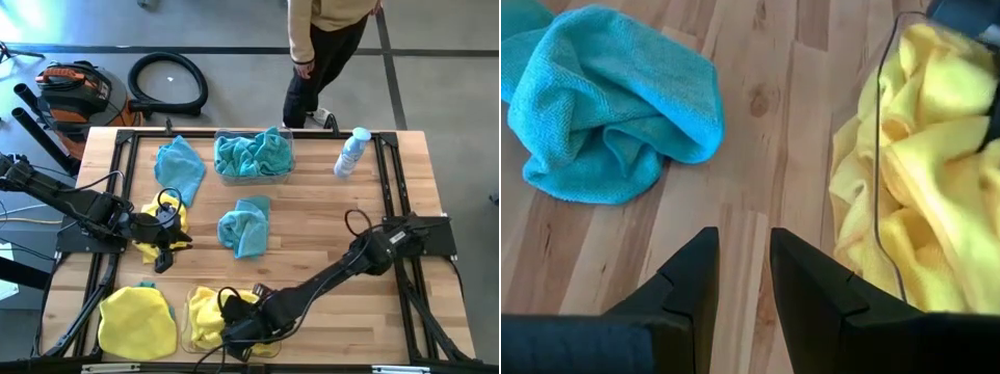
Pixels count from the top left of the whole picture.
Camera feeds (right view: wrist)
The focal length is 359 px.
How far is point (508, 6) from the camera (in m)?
0.29
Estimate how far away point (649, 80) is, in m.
0.26
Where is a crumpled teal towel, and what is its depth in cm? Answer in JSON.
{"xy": [598, 105], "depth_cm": 24.2}
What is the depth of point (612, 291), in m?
0.24
